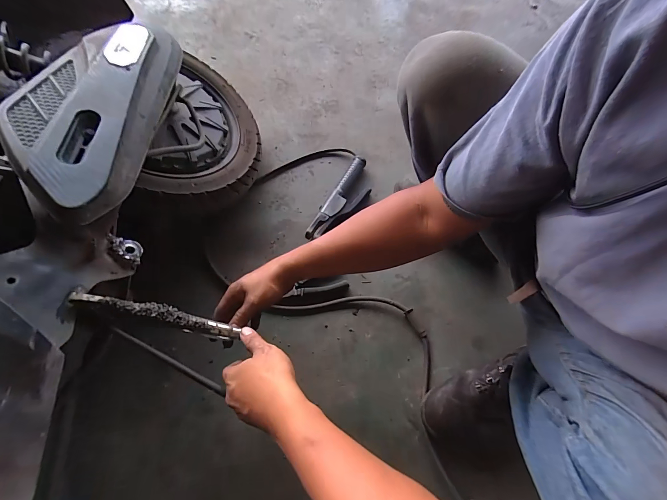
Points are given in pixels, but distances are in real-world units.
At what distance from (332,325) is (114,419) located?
42.6 cm

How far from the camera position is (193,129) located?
66.6cm

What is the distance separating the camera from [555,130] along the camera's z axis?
0.750 feet

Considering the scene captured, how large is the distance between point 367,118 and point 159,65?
1.767 feet

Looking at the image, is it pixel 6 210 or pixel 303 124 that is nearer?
pixel 6 210

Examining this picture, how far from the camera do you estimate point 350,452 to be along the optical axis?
252 mm

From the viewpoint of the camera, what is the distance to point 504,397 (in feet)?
1.721

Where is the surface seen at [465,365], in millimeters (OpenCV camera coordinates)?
(265, 233, 622)

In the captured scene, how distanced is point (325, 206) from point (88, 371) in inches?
21.94

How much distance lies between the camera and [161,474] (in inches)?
21.12

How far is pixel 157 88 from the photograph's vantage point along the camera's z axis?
50.7 centimetres

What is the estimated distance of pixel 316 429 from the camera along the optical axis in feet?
0.882

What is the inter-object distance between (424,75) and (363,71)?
72.1 centimetres

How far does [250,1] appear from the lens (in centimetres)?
109.5

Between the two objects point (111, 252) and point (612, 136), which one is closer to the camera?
point (612, 136)

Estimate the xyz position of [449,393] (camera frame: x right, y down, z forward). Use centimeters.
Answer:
(20.8, 25.6, 55.4)

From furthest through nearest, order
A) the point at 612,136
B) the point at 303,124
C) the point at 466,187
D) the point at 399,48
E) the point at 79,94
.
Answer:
the point at 399,48, the point at 303,124, the point at 79,94, the point at 466,187, the point at 612,136

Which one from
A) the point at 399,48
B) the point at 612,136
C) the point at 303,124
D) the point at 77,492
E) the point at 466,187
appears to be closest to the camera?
the point at 612,136

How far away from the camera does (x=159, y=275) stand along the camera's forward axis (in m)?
0.650

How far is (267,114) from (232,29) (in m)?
0.422

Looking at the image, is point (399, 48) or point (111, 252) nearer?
point (111, 252)

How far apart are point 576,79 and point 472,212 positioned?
0.141 metres

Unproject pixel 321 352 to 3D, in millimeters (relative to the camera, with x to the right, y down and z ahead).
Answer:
(-25, 212, 638)
